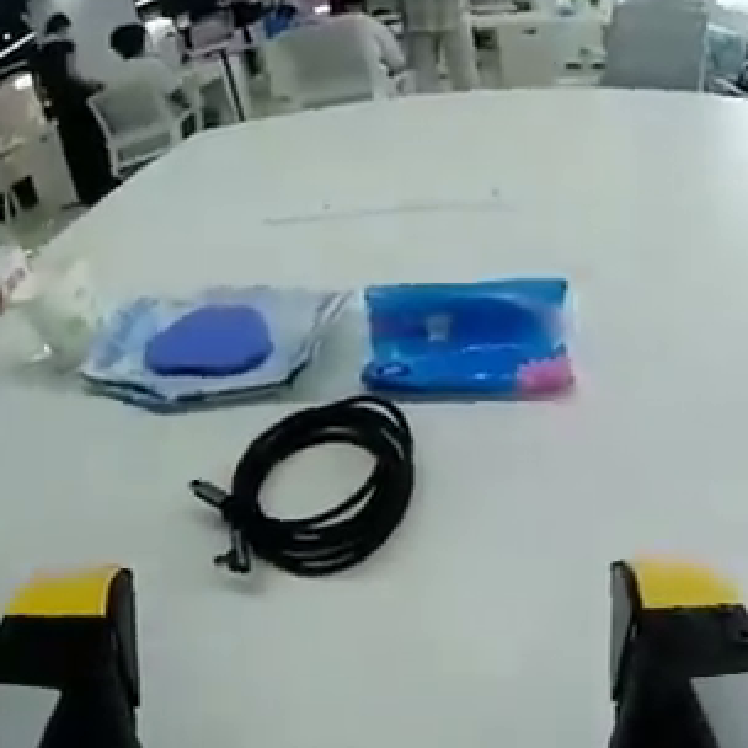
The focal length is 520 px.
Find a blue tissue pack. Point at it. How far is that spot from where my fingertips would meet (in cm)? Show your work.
Where the fingertips would meet: at (411, 566), depth ≈ 12.8 cm
Blue tissue pack: at (488, 338), depth ≈ 32.1 cm
Forward = object depth − fingertip depth = 32.1 − 12.8 = 19.3 cm
Right of the fingertips ≈ 6.4 cm
Down from the fingertips ≈ -6.5 cm
Straight-line distance = √(forward² + right² + down²) = √(19.3² + 6.4² + (-6.5)²) = 21.3 cm
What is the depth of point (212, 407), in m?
0.34
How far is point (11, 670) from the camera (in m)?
0.06
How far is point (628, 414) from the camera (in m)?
0.27
